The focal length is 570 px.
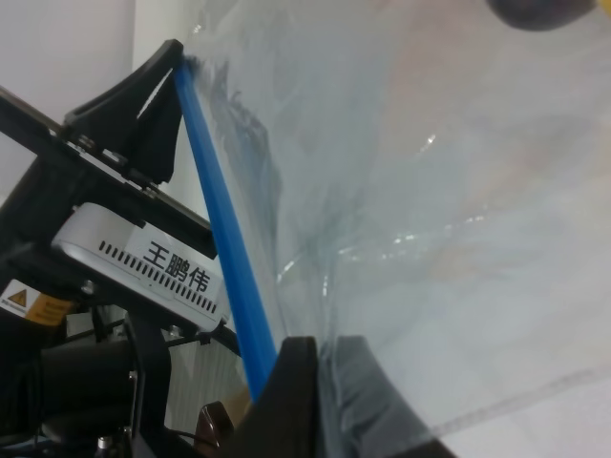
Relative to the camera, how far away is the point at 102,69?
2.872ft

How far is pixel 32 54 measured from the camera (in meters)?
0.832

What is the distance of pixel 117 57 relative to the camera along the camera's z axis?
2.858 ft

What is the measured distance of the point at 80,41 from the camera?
0.842 metres

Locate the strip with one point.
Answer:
(221, 220)

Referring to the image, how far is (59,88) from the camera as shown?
0.873m

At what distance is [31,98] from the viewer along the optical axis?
870 mm
